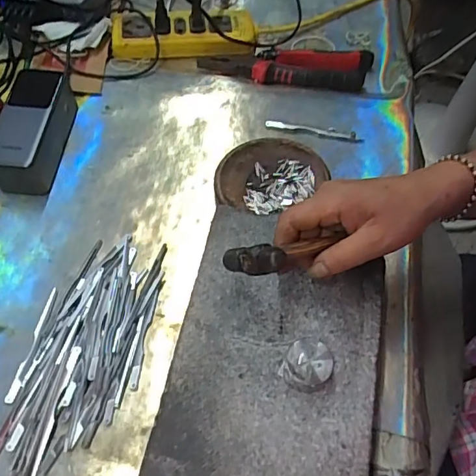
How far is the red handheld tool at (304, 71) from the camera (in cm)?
64.9
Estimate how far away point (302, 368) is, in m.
0.353
